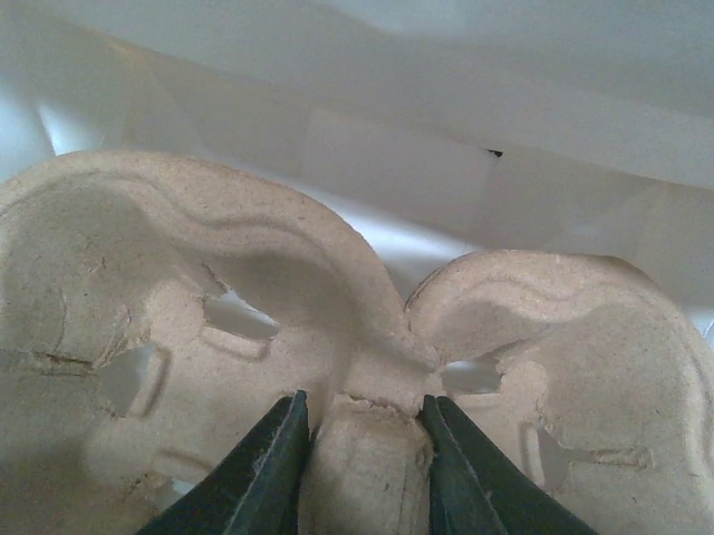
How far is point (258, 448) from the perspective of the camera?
0.072m

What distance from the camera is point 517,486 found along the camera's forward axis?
6.0 cm

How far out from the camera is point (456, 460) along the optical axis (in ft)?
0.232

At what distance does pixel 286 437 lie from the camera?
0.254 ft

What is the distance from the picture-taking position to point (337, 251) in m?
0.062

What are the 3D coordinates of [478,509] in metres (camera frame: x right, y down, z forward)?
(0.017, 0.032, 0.060)

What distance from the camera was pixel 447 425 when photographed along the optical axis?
3.14 inches

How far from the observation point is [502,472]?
6.4cm

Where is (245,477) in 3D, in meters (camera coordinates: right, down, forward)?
(-0.015, 0.029, 0.064)

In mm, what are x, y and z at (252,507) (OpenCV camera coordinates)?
(-13, 31, 59)

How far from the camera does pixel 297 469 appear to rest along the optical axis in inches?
3.39

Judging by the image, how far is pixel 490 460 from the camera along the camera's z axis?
6.7 cm
